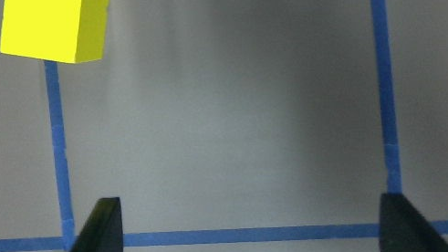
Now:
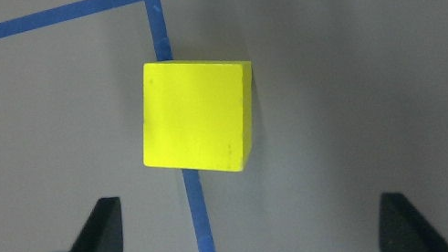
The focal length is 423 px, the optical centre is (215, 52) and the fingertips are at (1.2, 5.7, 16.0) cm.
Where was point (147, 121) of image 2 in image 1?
[5, 18]
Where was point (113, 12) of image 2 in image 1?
out of view
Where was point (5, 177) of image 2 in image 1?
out of view
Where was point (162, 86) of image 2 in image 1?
out of view
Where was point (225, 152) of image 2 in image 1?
[62, 48]
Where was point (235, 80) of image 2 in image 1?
out of view
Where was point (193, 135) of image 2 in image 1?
[38, 32]
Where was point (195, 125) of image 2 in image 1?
[41, 24]
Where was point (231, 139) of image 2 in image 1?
[67, 37]
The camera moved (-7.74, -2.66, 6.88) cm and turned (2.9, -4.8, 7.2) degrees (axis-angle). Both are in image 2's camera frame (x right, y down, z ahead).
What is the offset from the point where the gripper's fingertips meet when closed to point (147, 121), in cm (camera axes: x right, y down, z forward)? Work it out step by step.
Same point in image 1: (5, 18)
Lens distortion: small
Without the rotation = (5, 18) rotated by (-2.9, 4.8, -7.2) degrees = (46, 64)
Parallax in x = 46 - 147 = -101 px
Pixels from centre = 46 - 215 = -169 px
Depth = (focal length * move right - pixels from centre * move ahead) / parallax = (423 * (-7.74) - (-169) * 6.88) / (-101) = (-3274.02 - (-1162.72)) / (-101) = -2111.3 / (-101) = 20.9 cm
Right of the camera = (x - centre x) * depth / focal length = (147 - 215) * 20.9 / 423 = -3.4 cm
Down from the camera = (y - centre y) * depth / focal length = (121 - 52) * 20.9 / 423 = 3.4 cm
Offset = (right, down, depth) - fingertips = (-3.4, 3.4, 20.9) - (1.2, 5.7, 16.0) = (-4.6, -2.3, 4.9) cm
Would the fingertips close on that exact spot? no
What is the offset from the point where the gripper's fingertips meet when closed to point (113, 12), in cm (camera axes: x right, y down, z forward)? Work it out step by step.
Same point in image 1: out of view, so can't triangulate
Estimated depth ≈ 26.4 cm
Right of the camera = (x - centre x) * depth / focal length = (113 - 215) * 26.4 / 423 = -6.4 cm
Down from the camera = (y - centre y) * depth / focal length = (12 - 52) * 26.4 / 423 = -2.5 cm
Offset = (right, down, depth) - fingertips = (-6.4, -2.5, 26.4) - (1.2, 5.7, 16.0) = (-7.6, -8.2, 10.4) cm
Would the fingertips close on that exact spot? no
